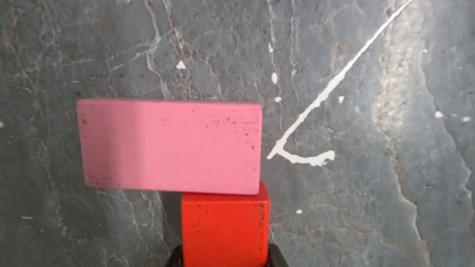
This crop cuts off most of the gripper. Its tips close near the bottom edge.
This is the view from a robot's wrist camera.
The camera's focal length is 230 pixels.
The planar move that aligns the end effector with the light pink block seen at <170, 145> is 0.7 in to the left and 2.0 in up.
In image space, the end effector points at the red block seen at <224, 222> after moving up.
